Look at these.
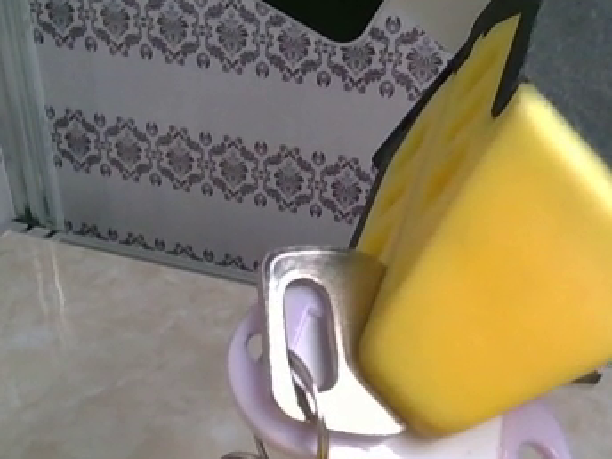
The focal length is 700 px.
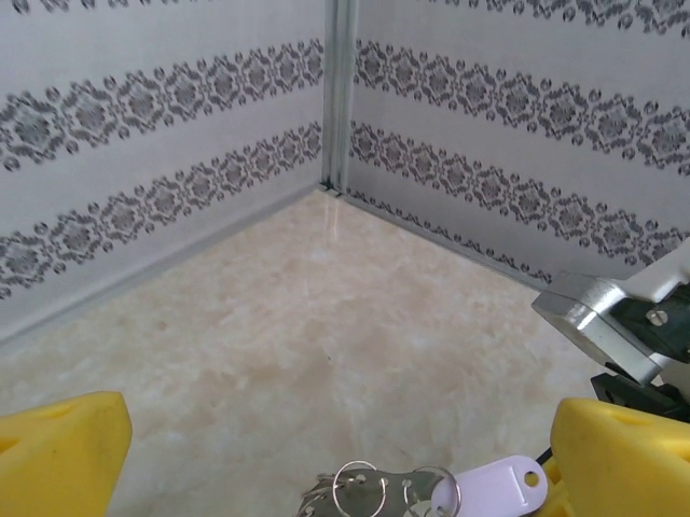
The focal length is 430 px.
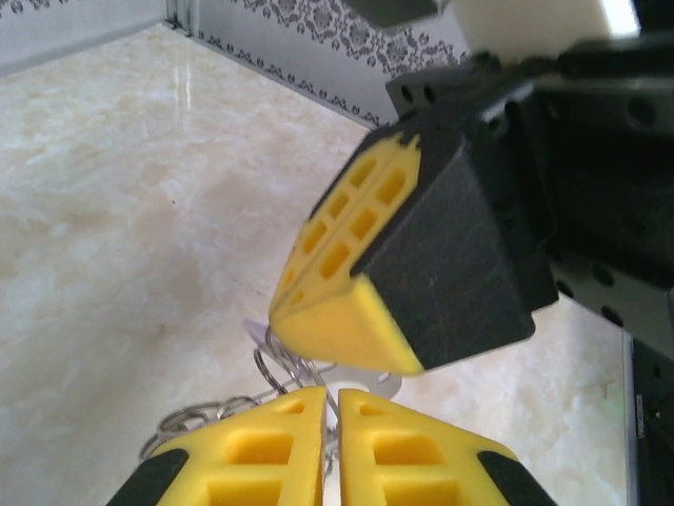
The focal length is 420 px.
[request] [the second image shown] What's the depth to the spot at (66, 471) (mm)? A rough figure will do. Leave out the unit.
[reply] 75
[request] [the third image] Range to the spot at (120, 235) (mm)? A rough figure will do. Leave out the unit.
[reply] 351
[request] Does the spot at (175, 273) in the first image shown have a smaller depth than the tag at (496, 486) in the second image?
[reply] no
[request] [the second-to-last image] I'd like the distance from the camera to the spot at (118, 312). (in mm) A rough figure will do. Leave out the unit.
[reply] 506
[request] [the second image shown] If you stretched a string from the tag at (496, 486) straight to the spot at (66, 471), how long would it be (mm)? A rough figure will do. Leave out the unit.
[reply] 161
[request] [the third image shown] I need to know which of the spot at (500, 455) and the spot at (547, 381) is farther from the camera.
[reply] spot at (547, 381)
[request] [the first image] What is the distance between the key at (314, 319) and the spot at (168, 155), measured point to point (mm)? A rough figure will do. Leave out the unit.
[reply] 684
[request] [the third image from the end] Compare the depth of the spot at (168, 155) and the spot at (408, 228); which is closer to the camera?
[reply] spot at (408, 228)
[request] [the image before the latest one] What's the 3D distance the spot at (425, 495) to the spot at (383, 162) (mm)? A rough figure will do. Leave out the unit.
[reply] 649
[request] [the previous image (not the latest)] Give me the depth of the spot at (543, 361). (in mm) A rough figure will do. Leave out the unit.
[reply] 478
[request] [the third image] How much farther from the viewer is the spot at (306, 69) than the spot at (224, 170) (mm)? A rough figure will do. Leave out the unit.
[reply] 210
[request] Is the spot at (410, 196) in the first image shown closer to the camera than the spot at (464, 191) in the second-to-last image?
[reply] yes
